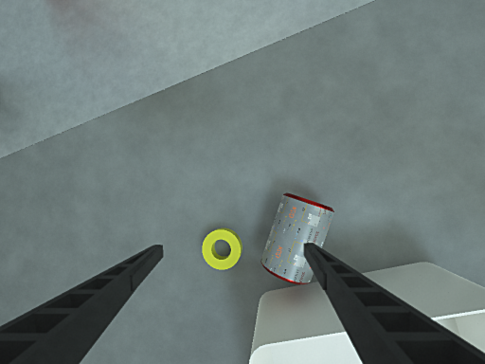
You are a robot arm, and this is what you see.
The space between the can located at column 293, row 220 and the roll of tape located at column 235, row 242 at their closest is 3.6 centimetres.
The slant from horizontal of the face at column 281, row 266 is 16 degrees.
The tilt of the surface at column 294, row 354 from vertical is 90 degrees.
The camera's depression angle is 81 degrees.
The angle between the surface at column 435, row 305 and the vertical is 0 degrees.
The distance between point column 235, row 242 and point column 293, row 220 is 10.9 centimetres.
